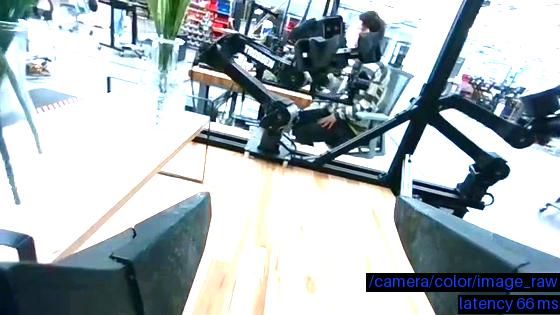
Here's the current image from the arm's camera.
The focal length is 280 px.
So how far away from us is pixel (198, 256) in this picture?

Seen from the camera, pixel (198, 256) lies at a depth of 9.6 cm.

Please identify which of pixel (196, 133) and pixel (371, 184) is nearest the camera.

Comparing pixel (196, 133) with pixel (371, 184), the nearer to the camera is pixel (196, 133).

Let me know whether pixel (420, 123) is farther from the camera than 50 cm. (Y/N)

Y

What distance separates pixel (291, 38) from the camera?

The distance from the camera to pixel (291, 38) is 66.1 cm.

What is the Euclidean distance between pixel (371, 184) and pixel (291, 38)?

The distance from pixel (371, 184) to pixel (291, 38) is 44.3 cm.

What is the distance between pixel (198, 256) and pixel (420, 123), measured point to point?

The real-world distance between pixel (198, 256) and pixel (420, 123) is approximately 75.1 cm.

